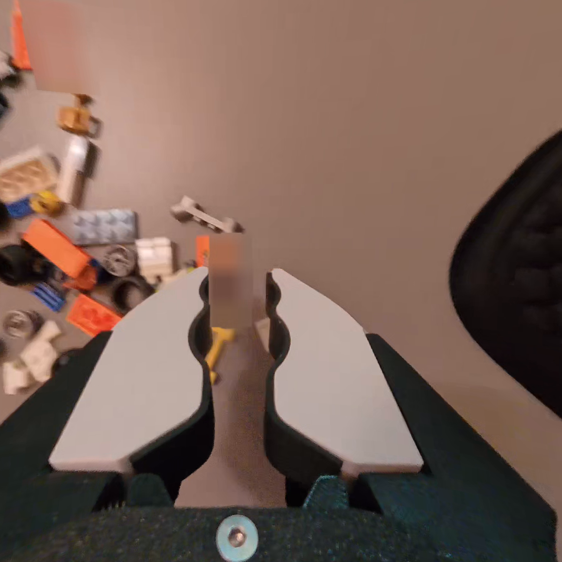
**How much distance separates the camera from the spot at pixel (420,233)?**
about 18.1 cm

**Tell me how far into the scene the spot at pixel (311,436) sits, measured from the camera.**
about 6.7 cm

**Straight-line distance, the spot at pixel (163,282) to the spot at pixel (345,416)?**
about 12.4 cm

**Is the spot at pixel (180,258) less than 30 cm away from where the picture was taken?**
yes

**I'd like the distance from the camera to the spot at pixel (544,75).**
about 18.3 cm

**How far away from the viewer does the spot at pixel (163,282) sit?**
about 16.9 cm

